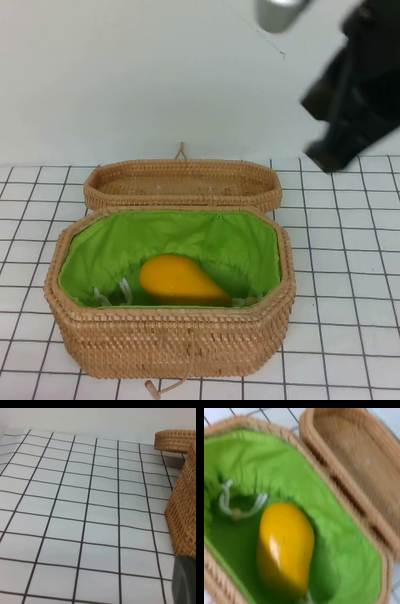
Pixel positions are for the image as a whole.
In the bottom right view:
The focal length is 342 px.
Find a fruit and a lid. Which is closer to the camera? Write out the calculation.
Fruit: at (285, 547), depth ≈ 37.1 cm
Lid: at (382, 484), depth ≈ 55.1 cm
Comparison: 37.1 < 55.1
Closer: fruit
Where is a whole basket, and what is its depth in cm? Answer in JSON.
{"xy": [206, 552], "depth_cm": 31.4}
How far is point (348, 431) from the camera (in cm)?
56.5
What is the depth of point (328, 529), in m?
0.411
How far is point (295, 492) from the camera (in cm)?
42.5
